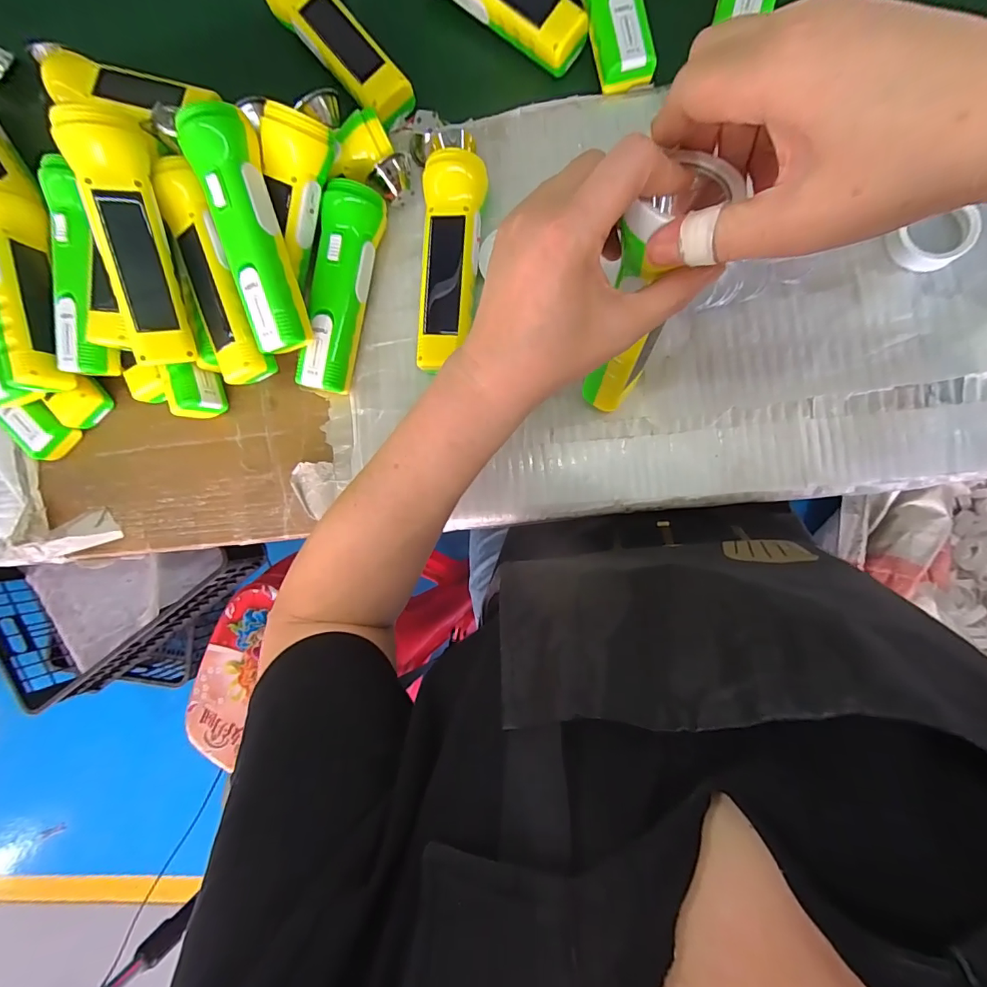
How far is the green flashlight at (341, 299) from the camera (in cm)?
38.4
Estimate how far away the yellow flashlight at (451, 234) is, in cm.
37.0
